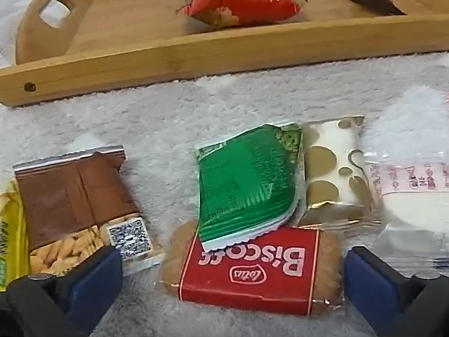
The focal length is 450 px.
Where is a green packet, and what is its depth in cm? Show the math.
Location: (249, 181)
Edges: (199, 189), (305, 184)
Size in the image = √((305 − 199)² + (189 − 184)²) = 106 px
True size ≈ 4.2 cm
Distance = focal length × true size / size in the image = 450 × 4.2 / 106 = 17.8 cm
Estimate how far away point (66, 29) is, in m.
0.344
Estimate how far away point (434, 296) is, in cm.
8.7
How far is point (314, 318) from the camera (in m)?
0.151
